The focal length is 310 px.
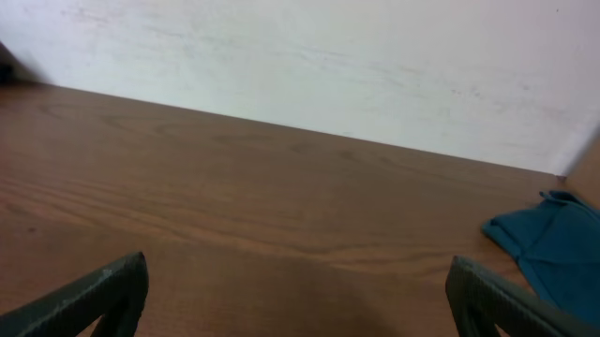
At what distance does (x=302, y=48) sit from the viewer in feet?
1.778

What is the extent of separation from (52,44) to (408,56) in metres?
0.661

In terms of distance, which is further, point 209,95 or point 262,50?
point 209,95

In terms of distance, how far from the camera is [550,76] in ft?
1.753

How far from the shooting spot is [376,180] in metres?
0.492

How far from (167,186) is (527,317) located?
1.283 feet

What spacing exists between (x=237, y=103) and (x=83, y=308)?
56.0cm

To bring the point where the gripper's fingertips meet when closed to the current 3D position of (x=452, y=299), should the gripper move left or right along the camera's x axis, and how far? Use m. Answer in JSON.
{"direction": "right", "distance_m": 0.048}

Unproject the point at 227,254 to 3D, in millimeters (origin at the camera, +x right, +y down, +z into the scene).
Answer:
(-72, 90, 313)

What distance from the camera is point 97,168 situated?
400mm

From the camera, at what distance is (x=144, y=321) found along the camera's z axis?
240 millimetres

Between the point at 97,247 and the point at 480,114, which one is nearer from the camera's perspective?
the point at 97,247

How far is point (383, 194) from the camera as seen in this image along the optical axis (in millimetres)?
460

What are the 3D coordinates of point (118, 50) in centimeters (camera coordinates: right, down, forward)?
(-33.4, -21.9, 56.5)

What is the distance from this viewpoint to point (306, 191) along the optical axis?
0.434 m

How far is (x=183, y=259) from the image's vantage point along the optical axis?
0.298 metres

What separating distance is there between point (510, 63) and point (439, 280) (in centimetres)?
42.7

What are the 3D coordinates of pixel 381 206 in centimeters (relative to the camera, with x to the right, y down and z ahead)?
(11.9, 5.6, 43.2)

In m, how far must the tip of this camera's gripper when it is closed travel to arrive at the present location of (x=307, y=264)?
0.235

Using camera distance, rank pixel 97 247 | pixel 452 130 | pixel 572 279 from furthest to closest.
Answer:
pixel 452 130
pixel 572 279
pixel 97 247

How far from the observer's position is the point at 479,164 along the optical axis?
0.617m

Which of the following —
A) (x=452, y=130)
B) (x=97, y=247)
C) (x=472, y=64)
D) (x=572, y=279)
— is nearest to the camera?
(x=97, y=247)

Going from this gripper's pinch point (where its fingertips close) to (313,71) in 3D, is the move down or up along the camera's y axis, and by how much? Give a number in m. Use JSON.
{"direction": "up", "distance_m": 0.211}

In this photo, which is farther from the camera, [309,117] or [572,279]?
[309,117]

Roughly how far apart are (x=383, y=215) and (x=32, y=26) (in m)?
0.702

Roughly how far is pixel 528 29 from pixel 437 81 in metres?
0.157

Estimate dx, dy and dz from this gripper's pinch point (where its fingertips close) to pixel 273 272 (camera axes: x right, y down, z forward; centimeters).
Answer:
(-2.3, 7.1, 20.8)
